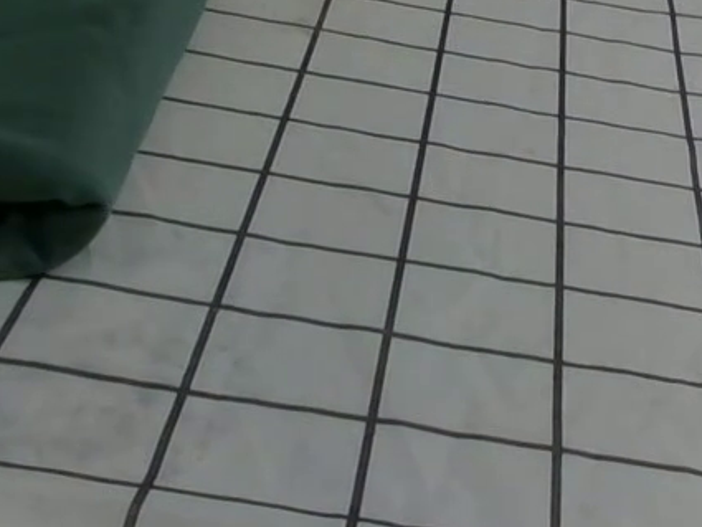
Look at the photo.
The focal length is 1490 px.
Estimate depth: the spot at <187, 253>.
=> 42.9 centimetres
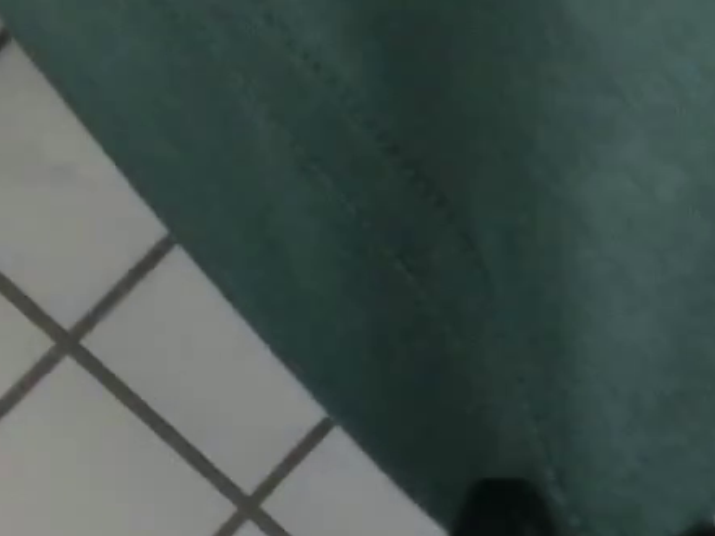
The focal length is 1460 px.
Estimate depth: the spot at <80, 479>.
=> 25.0 centimetres
